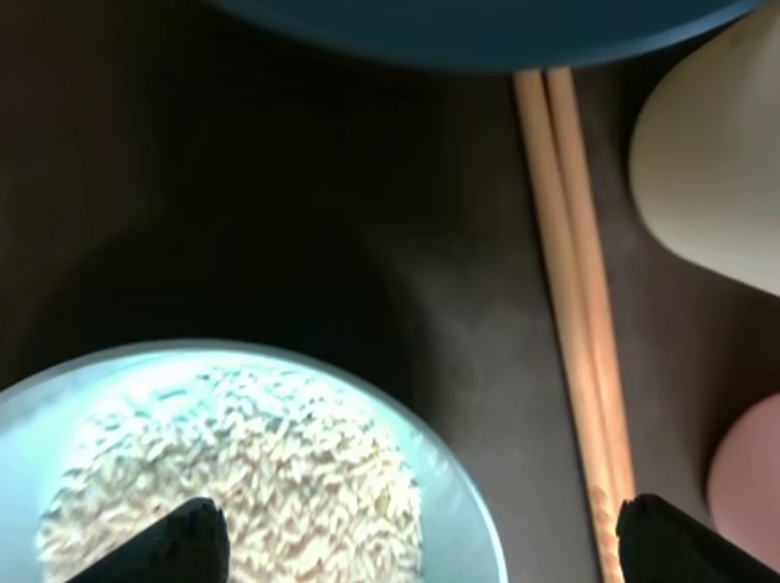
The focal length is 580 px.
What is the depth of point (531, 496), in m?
0.17
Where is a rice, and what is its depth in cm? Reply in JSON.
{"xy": [254, 439], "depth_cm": 14.3}
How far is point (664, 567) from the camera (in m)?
0.08
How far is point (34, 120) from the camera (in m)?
0.13
